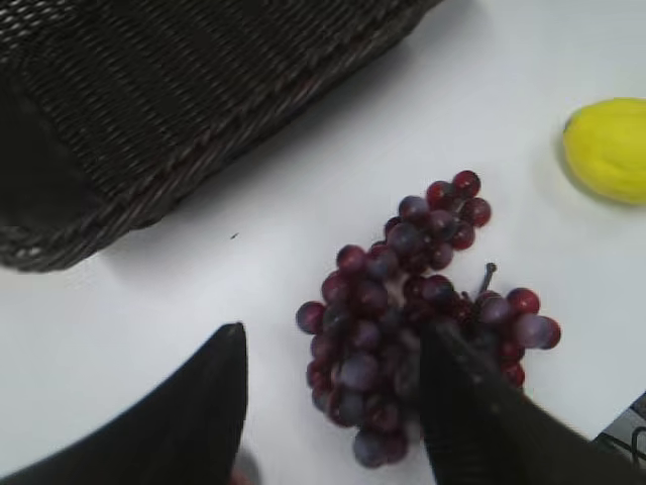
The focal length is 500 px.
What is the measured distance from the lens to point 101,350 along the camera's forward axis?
0.31 metres

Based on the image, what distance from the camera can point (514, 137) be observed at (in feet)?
1.15

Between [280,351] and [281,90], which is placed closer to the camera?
[281,90]

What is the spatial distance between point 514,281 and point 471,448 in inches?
10.54

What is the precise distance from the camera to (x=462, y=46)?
36.0cm

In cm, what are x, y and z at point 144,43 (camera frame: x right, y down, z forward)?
(-12.2, -12.4, 34.2)

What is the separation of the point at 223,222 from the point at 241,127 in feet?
0.34

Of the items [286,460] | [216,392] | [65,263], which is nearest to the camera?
[216,392]

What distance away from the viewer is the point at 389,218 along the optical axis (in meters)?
0.34

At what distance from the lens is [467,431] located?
87mm

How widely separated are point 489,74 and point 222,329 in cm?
31.2

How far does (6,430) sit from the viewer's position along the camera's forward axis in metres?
0.30

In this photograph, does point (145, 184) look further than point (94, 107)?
No

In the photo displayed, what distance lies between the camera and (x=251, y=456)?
30.6 cm

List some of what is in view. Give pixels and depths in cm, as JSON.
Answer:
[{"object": "basket", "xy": [152, 101], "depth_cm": 33.4}, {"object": "grape", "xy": [424, 293], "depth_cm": 28.3}]

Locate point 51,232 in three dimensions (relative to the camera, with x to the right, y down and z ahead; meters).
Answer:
(-0.116, 0.003, 0.214)

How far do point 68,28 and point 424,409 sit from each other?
1.119 ft

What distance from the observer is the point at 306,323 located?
0.899 feet
